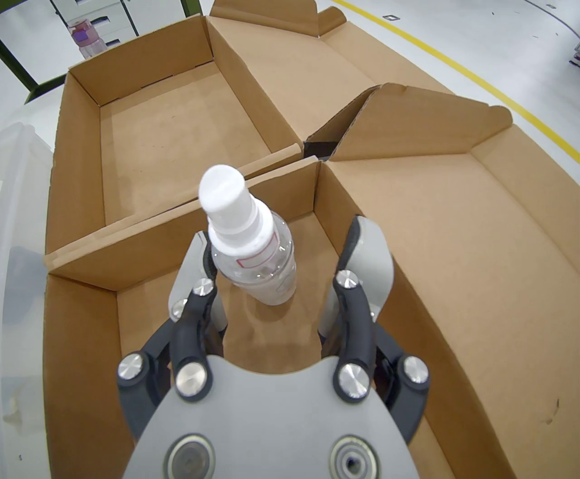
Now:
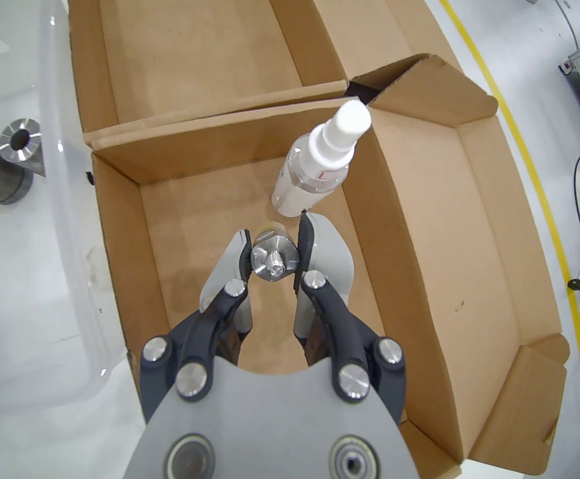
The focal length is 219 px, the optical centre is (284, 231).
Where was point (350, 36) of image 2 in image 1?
[304, 102]
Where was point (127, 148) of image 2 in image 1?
[81, 264]
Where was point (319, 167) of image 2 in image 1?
[229, 257]
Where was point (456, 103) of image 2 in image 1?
[450, 126]
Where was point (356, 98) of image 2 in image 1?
[312, 157]
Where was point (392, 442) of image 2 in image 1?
on the gripper
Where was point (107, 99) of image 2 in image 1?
[95, 215]
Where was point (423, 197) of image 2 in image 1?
[439, 250]
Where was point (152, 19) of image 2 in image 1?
[141, 140]
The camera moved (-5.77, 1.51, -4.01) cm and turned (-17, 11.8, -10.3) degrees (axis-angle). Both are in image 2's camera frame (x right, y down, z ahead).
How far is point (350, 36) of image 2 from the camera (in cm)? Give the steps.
In image 1: (304, 102)
Lens distortion: too large to triangulate
Depth ~ 20.3 cm
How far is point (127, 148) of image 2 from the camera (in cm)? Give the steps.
In image 1: (81, 264)
Lens distortion: too large to triangulate
Depth ~ 15.5 cm
